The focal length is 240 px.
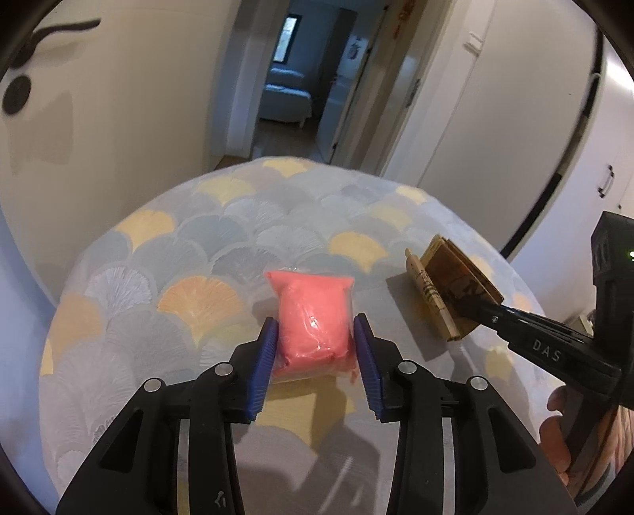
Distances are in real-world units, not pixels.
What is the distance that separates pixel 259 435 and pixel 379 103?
6.519ft

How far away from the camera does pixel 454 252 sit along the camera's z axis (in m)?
0.17

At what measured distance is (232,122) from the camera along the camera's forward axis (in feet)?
5.97

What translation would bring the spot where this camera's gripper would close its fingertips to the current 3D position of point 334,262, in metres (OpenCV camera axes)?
(0.015, -0.034, 0.074)

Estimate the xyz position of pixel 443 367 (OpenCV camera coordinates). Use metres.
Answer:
(0.099, 0.082, 0.160)

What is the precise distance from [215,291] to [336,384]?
9.7 centimetres

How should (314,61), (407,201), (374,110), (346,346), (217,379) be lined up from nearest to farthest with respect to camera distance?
(217,379), (346,346), (407,201), (374,110), (314,61)

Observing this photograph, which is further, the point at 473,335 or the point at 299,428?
the point at 473,335

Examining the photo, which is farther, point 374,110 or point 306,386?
point 374,110

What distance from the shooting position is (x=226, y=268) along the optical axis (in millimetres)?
168

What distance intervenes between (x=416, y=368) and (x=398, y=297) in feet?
0.43

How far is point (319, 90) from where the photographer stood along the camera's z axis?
141.73 inches

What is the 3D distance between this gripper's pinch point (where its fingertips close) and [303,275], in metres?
0.03

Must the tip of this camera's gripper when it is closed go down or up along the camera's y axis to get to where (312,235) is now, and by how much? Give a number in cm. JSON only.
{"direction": "up", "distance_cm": 5.9}

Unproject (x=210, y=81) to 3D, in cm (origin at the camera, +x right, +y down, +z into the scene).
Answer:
(-38.7, -65.5, 63.7)

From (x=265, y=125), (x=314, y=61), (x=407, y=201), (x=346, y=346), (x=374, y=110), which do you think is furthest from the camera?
(x=314, y=61)

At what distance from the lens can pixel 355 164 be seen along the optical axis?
189.2cm

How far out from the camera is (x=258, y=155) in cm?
219.4

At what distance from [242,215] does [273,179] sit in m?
0.08

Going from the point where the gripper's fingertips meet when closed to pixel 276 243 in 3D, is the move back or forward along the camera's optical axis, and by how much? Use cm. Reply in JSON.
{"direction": "forward", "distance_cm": 7.0}

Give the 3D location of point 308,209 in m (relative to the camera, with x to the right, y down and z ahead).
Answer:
(-0.009, -0.054, 0.245)

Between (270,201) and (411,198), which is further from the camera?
(411,198)

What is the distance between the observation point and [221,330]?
0.446 feet

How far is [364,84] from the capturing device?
5.518ft

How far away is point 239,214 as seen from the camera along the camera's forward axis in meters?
0.21

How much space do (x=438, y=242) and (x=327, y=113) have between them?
2.93m

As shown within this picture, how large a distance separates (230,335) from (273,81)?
458.6 cm
